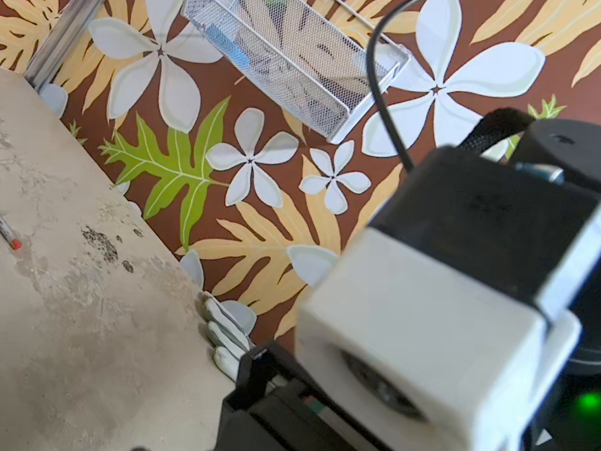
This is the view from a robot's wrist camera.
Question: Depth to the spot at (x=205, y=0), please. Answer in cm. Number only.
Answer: 56.0

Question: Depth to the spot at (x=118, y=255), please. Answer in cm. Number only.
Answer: 53.2

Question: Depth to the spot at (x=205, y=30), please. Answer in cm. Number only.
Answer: 58.5

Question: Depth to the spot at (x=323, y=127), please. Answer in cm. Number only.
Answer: 57.5

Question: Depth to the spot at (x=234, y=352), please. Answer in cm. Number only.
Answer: 59.5

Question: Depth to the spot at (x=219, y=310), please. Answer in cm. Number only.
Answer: 63.7

